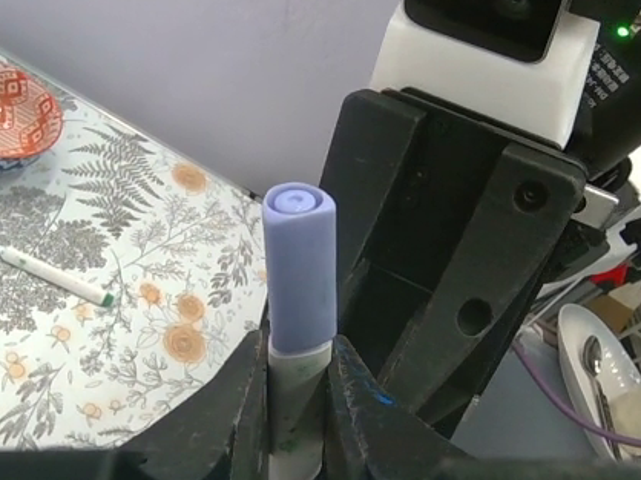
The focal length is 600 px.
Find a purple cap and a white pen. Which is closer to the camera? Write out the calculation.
Purple cap: pixel (296, 210), depth ≈ 9.6 cm
White pen: pixel (51, 275), depth ≈ 49.5 cm
Compare the depths: 9.6 < 49.5
Answer: purple cap
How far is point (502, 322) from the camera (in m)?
0.16
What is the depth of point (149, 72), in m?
0.66
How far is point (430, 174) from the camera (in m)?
0.17
